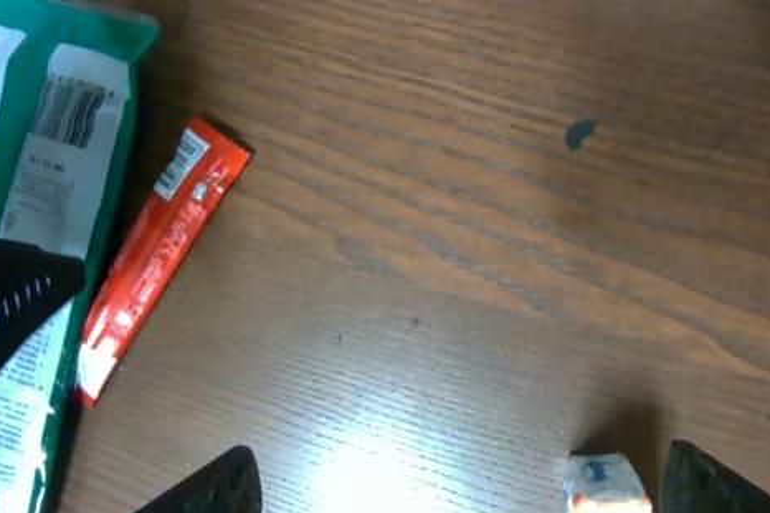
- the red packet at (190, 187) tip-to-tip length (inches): 5.4
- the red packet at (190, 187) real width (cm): 2.6
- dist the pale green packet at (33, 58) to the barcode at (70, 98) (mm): 31
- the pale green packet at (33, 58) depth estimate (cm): 26.0
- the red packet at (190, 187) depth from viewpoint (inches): 10.0
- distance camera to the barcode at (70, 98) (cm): 25.4
